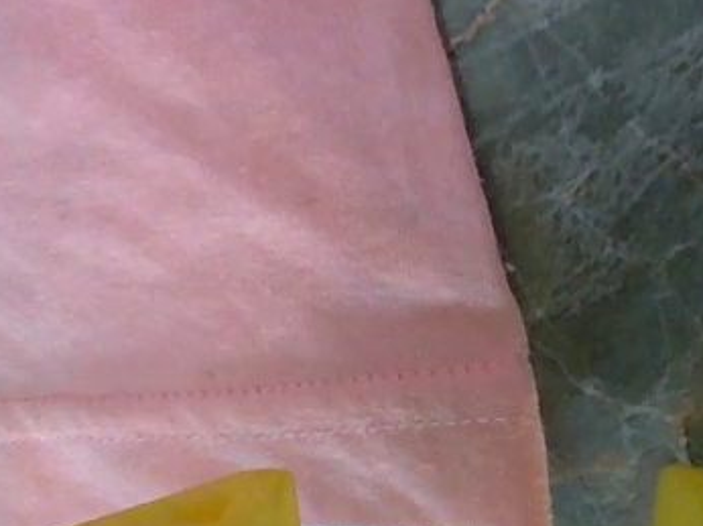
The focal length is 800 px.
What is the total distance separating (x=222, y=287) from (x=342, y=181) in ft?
0.079

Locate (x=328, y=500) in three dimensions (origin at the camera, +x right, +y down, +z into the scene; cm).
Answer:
(-0.3, 3.3, 11.5)

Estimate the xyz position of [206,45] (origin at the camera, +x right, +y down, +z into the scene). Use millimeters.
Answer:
(-17, -26, 96)

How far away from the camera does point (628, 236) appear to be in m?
0.085

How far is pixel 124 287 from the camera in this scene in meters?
0.116

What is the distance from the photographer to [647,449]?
94 millimetres

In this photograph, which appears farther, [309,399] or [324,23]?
[309,399]

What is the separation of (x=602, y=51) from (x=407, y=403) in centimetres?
5.0

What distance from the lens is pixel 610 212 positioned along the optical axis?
85 mm

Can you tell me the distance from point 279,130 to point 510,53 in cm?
3.0

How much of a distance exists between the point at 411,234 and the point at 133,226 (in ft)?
0.130

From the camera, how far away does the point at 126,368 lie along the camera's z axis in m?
0.122

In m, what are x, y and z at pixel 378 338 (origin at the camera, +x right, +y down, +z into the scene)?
(0.004, 0.009, 0.102)

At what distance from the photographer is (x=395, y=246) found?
0.315 ft

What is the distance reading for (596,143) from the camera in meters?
0.083

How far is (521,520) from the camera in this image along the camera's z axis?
0.098 meters

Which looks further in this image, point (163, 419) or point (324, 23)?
point (163, 419)

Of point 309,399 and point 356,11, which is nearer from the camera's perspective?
point 356,11

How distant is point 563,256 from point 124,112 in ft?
0.191

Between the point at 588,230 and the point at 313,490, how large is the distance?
55 mm

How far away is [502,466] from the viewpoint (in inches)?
3.87
